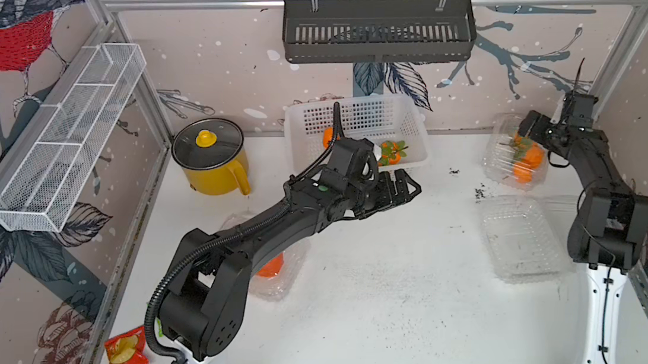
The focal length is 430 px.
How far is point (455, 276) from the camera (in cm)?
95.0
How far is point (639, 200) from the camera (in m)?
0.681
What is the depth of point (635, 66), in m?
1.033
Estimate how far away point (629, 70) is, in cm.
105.1
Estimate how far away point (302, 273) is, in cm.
96.2
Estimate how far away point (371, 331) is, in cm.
87.9
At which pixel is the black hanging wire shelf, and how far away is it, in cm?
(315, 30), 95.7 cm
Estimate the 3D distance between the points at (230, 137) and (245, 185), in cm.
12.4
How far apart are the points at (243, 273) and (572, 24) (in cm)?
97.2
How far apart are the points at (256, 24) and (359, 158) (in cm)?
50.1
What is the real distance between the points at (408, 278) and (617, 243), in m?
0.411
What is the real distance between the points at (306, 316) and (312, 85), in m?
0.597
